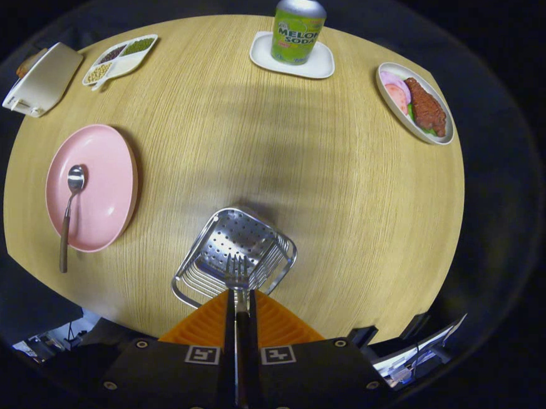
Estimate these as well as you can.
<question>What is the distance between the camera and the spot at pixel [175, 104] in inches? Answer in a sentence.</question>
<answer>From the lens, the spot at pixel [175, 104] is about 9.3 inches away.</answer>
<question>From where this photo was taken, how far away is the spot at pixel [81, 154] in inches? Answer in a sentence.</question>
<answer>From the lens, the spot at pixel [81, 154] is about 8.0 inches away.</answer>
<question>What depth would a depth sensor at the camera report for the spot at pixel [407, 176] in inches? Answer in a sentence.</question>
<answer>In this image, the depth of the spot at pixel [407, 176] is roughly 10.6 inches.</answer>
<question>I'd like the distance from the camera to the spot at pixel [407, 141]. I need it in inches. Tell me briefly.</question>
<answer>The depth of the spot at pixel [407, 141] is 10.6 inches.</answer>
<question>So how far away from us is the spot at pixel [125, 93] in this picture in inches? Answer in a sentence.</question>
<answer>The estimated depth of the spot at pixel [125, 93] from the camera is 8.8 inches.</answer>
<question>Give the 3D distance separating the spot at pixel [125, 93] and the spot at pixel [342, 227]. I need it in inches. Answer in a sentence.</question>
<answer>The spot at pixel [125, 93] and the spot at pixel [342, 227] sit about 16.2 inches from each other.</answer>
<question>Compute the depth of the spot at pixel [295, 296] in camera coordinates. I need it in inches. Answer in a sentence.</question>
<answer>The range from the camera to the spot at pixel [295, 296] is 9.9 inches.</answer>
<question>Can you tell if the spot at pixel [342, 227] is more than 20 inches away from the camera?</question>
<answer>No.</answer>
